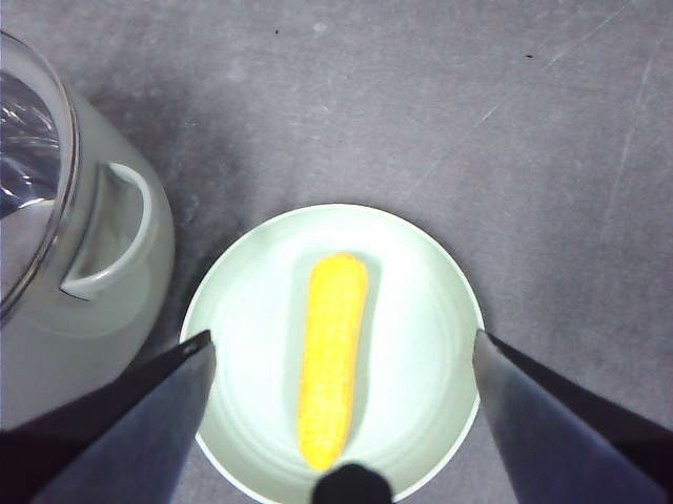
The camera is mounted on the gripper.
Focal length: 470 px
For the lid near <36, 120> to get to the corn near <338, 289>, it must be dragged across the image to the right.
The vertical direction in the image that takes the gripper away from the lid near <36, 120> is down.
In image terms, the vertical direction the lid near <36, 120> must move to reach the corn near <338, 289> is down.
